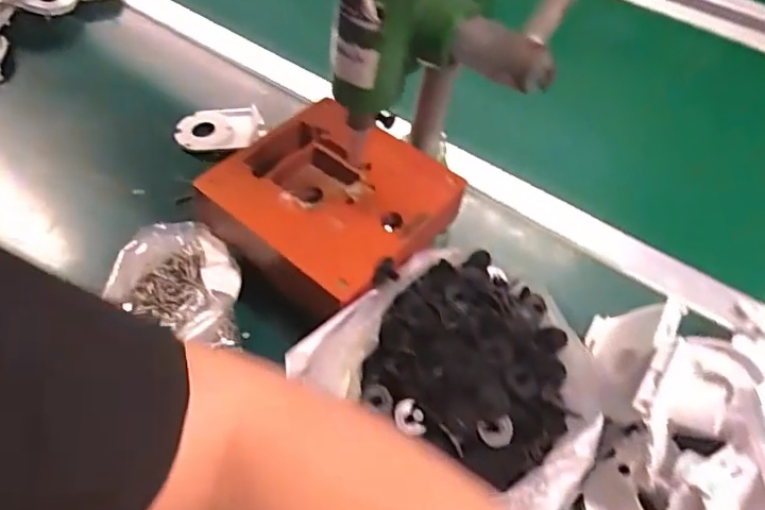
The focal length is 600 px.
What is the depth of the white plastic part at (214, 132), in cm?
59.1
